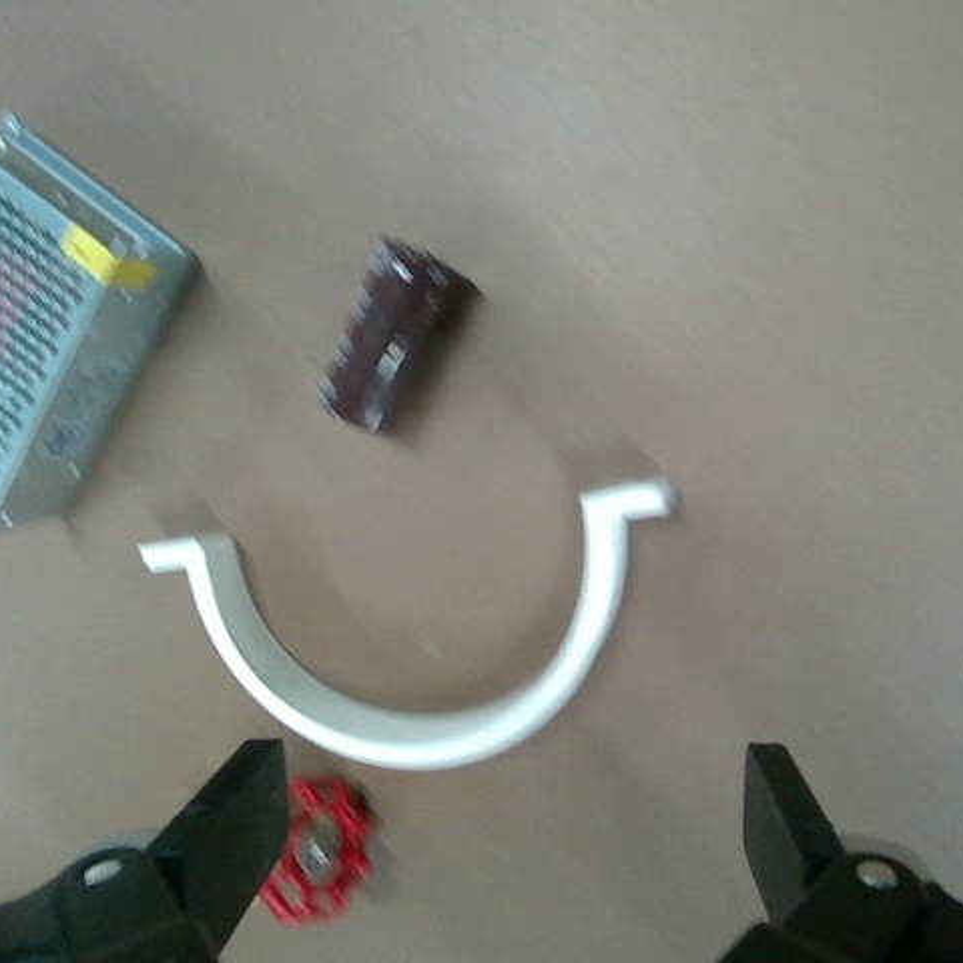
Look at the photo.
> Does the dark brown cylinder seen at x=392, y=336 appear on the left or right relative to the tool tip?
left
> Where in the image can you see a perforated metal box?
x=17, y=362
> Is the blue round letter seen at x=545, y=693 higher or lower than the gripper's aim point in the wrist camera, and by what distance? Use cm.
not in view
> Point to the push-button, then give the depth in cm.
no push-button in view
> How far must the fingertips go to be at the white curved clip seen at x=422, y=741? Use cm. Just the number.
13.8
> Locate the red valve handle with one point.
x=317, y=877
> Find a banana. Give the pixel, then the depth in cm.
no banana visible
